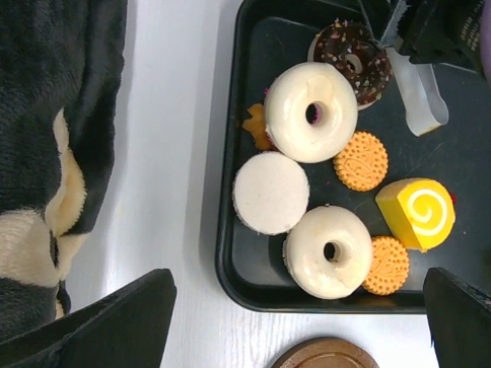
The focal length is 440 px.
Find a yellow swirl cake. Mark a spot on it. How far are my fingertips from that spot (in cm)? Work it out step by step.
Where the fingertips would meet: at (298, 275), depth ≈ 14.9 cm
Yellow swirl cake: at (416, 211), depth ≈ 34.6 cm
Forward = object depth − fingertip depth = 34.6 − 14.9 = 19.7 cm
Right of the fingertips ≈ 9.1 cm
Down from the fingertips ≈ -2.6 cm
Distance = √(forward² + right² + down²) = √(19.7² + 9.1² + (-2.6)²) = 21.9 cm
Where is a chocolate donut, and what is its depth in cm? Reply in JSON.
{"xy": [352, 55], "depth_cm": 34.6}
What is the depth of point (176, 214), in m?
0.313
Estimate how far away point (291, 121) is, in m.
0.297
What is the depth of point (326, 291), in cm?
32.0
